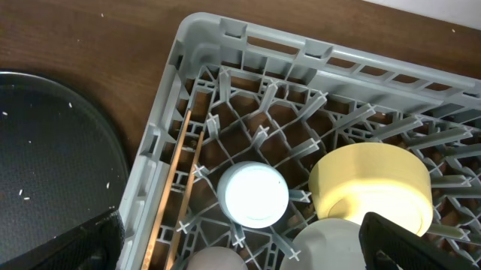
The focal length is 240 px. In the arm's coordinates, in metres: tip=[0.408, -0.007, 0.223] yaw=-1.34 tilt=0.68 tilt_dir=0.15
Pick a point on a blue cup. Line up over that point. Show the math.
Blue cup: pixel (252, 196)
Going straight down, the gripper lands at: (229, 208)
Offset right in the image ≈ 0.020 m
Offset up in the image ≈ 0.011 m
Image right, in the arm's axes = (cos(yaw), sin(yaw)) = (cos(-1.34), sin(-1.34)) = (0.229, -0.973)
Image up, in the arm's axes = (-sin(yaw), cos(yaw)) = (0.973, 0.229)
Move = offset right · image right + offset up · image up = 0.020 · (0.229, -0.973) + 0.011 · (0.973, 0.229) = (0.015, -0.017) m
Goal = tip + move = (0.408, -0.007) + (0.015, -0.017) = (0.423, -0.024) m
Distance to move = √(0.015² + (-0.017)²) = 0.023 m
Already lined up (within 0.02 m)? 0.023 ≥ 0.02, so no
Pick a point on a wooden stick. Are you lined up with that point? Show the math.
Wooden stick: pixel (187, 189)
Going straight down, the gripper lands at: (229, 208)
Offset right in the image ≈ -0.049 m
Offset up in the image ≈ 0.019 m
Image right, in the arm's axes = (cos(yaw), sin(yaw)) = (cos(-1.34), sin(-1.34)) = (0.229, -0.973)
Image up, in the arm's axes = (-sin(yaw), cos(yaw)) = (0.973, 0.229)
Move = offset right · image right + offset up · image up = -0.049 · (0.229, -0.973) + 0.019 · (0.973, 0.229) = (0.007, 0.052) m
Goal = tip + move = (0.408, -0.007) + (0.007, 0.052) = (0.415, 0.045) m
Distance to move = √(0.007² + 0.052²) = 0.052 m
Lined up (within 0.02 m)? 0.052 ≥ 0.02, so no
